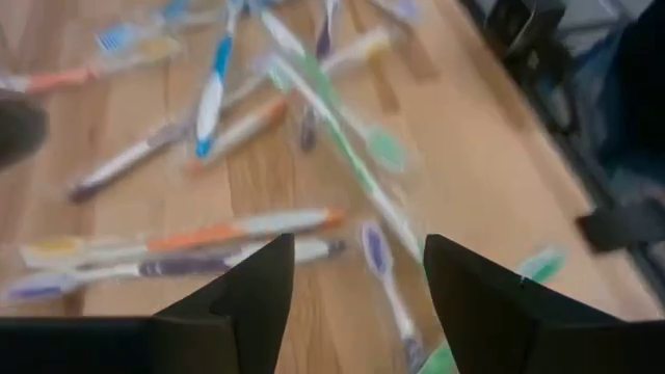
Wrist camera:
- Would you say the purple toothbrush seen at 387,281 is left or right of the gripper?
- My answer: right.
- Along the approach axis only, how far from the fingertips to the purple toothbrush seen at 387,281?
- Looks like 68 mm.
